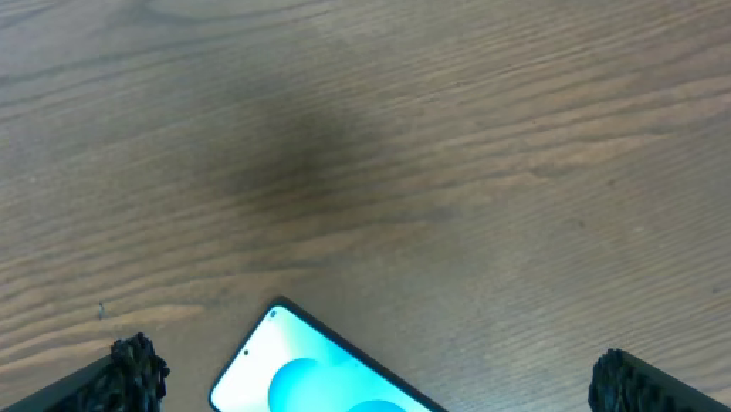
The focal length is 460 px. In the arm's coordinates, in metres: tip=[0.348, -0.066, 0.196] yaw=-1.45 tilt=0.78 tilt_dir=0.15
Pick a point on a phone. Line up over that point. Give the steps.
Phone: at (317, 402)
Where the gripper would land: (382, 371)
Gap right in the picture ≈ -0.038 m
Gap up in the picture ≈ -0.018 m
Picture right, in the arm's axes = (cos(yaw), sin(yaw)) = (cos(-1.45), sin(-1.45)) = (0.121, -0.993)
Picture up, in the arm's axes = (-sin(yaw), cos(yaw)) = (0.993, 0.121)
Move = gap right · picture right + gap up · picture up = -0.038 · (0.121, -0.993) + (-0.018) · (0.993, 0.121) = (-0.022, 0.036) m
New position = tip + move = (0.348, -0.066) + (-0.022, 0.036) = (0.326, -0.030) m
Length of the move = √((-0.022)² + 0.036²) = 0.042 m
Already lined up (within 0.02 m)? 0.042 ≥ 0.02, so no
